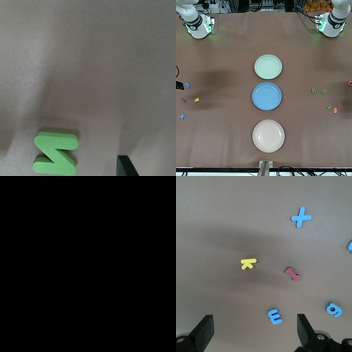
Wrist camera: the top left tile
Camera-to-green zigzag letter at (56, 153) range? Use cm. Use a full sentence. By my estimate, the green zigzag letter at (56, 153) is 15.9 cm from the camera.
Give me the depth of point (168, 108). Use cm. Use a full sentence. From the lens, point (168, 108) is about 16.4 cm away.
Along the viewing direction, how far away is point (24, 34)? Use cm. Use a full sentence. Point (24, 34) is at a depth of 14.8 cm.
